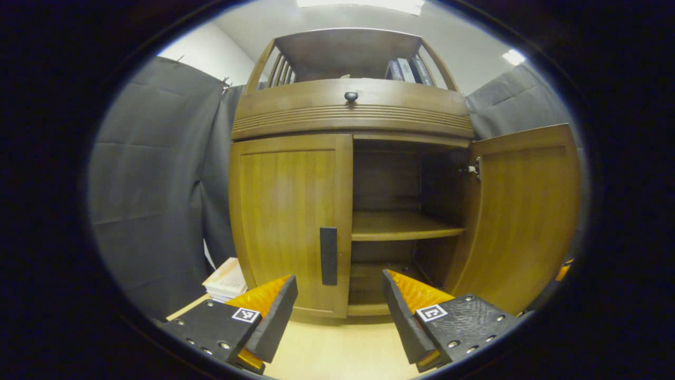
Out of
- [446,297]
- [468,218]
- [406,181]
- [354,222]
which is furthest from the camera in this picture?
[406,181]

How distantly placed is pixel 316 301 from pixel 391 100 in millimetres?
568

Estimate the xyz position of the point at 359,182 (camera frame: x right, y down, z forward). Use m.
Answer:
(0.097, -0.046, 0.687)

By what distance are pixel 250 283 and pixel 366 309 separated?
36.2cm

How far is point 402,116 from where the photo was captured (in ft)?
0.959

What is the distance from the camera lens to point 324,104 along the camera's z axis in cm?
30.4

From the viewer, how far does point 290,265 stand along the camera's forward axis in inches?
13.46

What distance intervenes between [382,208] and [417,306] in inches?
24.88

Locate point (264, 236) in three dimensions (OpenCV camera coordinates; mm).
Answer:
(-159, 109, 338)

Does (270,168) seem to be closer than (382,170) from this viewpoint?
Yes

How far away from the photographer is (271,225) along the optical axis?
1.095ft

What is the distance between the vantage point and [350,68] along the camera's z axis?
1.714 ft

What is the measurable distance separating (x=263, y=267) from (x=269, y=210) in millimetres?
174

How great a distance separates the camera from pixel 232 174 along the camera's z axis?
12.93 inches

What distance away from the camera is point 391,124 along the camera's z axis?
0.296 meters

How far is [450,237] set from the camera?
14.98 inches

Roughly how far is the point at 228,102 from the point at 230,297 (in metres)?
1.169

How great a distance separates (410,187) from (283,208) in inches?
21.64

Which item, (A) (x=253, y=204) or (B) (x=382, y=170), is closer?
(A) (x=253, y=204)

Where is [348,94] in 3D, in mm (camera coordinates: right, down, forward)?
(24, -219, 278)

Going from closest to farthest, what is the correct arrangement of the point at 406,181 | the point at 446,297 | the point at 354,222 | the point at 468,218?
the point at 446,297 → the point at 468,218 → the point at 354,222 → the point at 406,181

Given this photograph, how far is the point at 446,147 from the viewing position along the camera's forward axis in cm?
33.2

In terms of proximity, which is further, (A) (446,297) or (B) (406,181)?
(B) (406,181)
